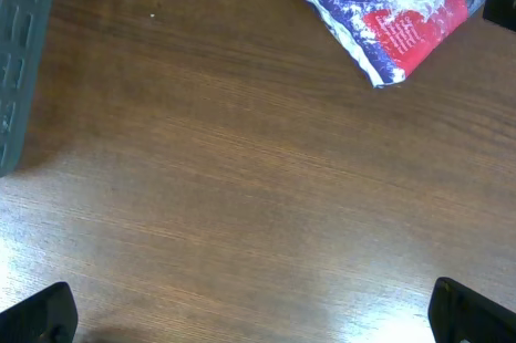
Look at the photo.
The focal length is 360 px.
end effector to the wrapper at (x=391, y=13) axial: 245 millimeters
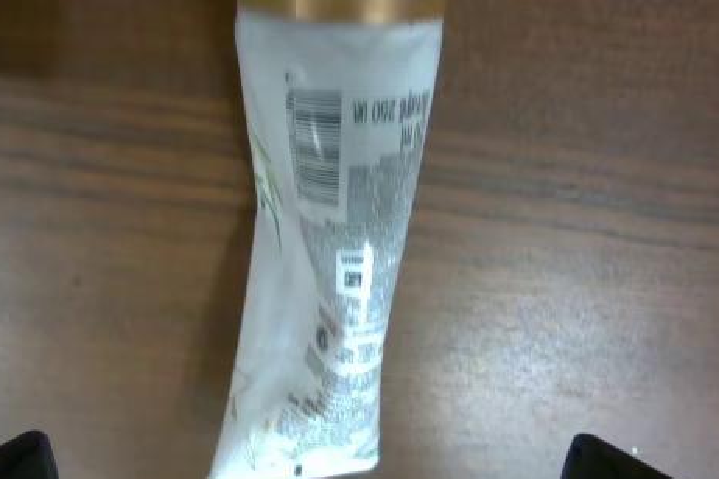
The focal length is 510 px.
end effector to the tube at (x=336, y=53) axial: 38 millimeters
